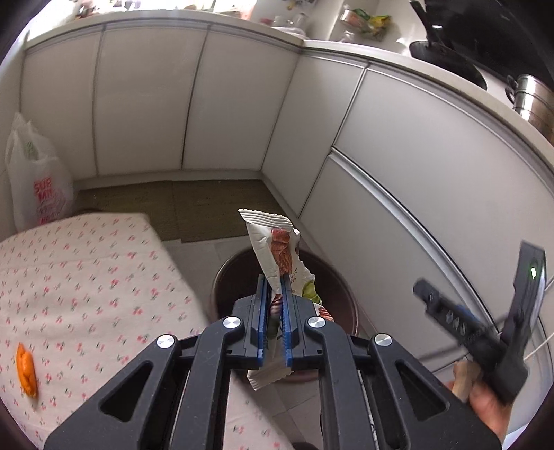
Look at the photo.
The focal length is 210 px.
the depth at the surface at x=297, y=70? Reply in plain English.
Looking through the camera, the surface at x=297, y=70 is about 28.2 in away.
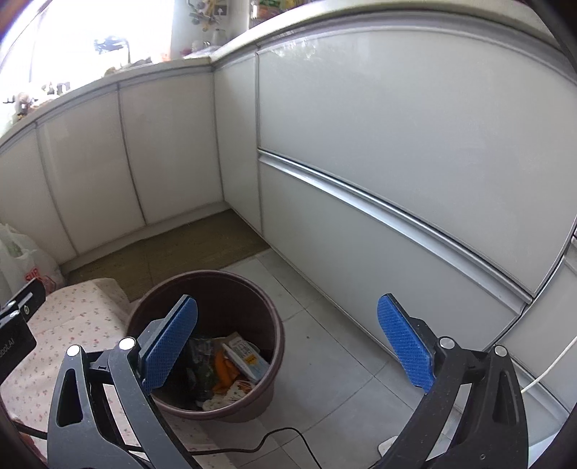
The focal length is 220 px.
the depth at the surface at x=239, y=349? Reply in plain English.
Looking through the camera, the surface at x=239, y=349 is about 16.4 in away.
